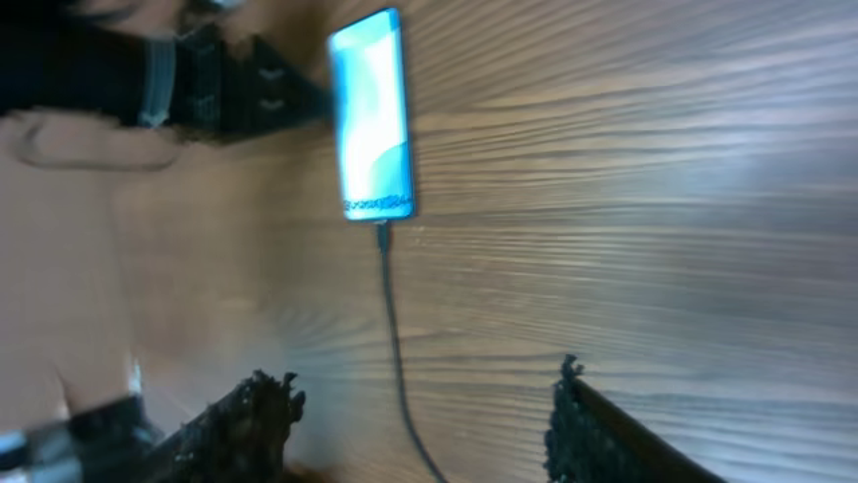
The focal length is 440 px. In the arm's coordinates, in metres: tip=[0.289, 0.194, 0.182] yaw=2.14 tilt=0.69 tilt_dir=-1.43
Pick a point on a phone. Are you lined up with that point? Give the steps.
Phone: at (365, 46)
Going straight down, the gripper lands at: (628, 258)
Gap right in the picture: about -0.203 m
Gap up in the picture: about 0.145 m
Picture right, in the arm's axes = (cos(yaw), sin(yaw)) = (cos(2.14), sin(2.14)) = (-0.539, 0.842)
Picture up, in the arm's axes = (-sin(yaw), cos(yaw)) = (-0.842, -0.539)
Move = gap right * picture right + gap up * picture up = -0.203 * (-0.539, 0.842) + 0.145 * (-0.842, -0.539) = (-0.013, -0.249) m
Goal = tip + move = (0.289, 0.194) + (-0.013, -0.249) = (0.276, -0.055) m
Length of the move = sqrt((-0.013)^2 + (-0.249)^2) = 0.249 m
Lined up (within 0.02 m)? 0.249 >= 0.02, so no
